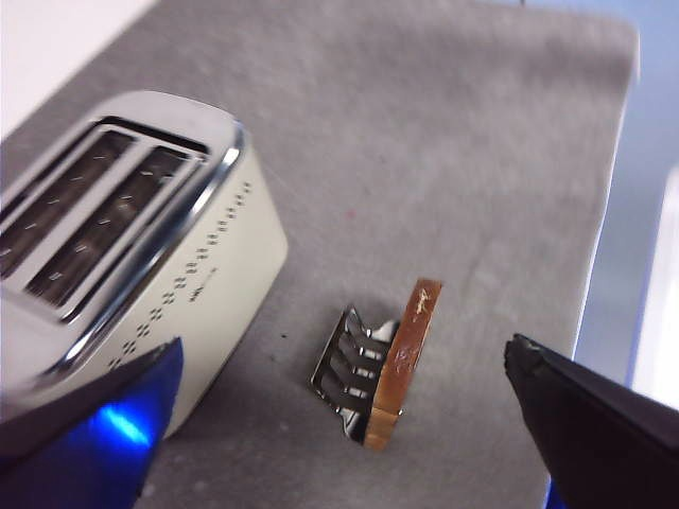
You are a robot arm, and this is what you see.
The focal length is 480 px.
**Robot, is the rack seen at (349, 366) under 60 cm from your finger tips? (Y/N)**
Y

